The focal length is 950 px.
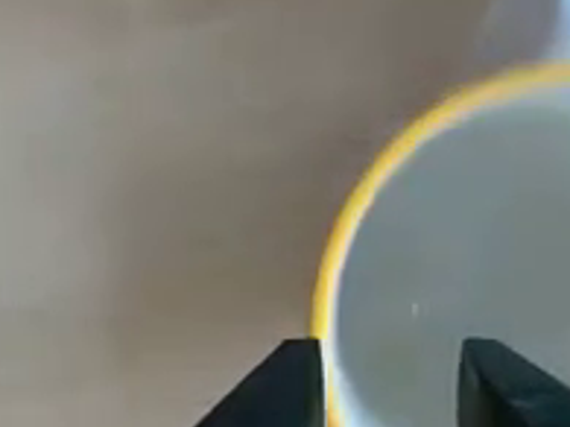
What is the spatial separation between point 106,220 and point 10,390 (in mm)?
52

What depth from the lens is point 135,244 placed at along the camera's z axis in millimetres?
254

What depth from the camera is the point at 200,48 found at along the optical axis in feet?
0.830

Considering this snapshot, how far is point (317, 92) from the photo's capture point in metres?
0.256

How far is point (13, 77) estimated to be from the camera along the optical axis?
0.250m

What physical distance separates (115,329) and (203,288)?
0.084 feet

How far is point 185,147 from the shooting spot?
10.00 inches

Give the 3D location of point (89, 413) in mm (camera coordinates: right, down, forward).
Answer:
(-52, 54, 256)

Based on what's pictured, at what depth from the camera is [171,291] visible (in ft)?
0.839

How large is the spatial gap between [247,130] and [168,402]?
0.076 m

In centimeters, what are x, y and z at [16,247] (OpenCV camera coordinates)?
(-7.0, 0.9, 25.2)

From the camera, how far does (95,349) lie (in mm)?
255

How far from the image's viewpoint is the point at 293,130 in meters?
0.256

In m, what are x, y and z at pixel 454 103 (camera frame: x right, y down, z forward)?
(0.028, -0.018, 0.153)

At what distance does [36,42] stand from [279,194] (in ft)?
0.245

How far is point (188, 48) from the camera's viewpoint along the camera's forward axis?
25.3 cm
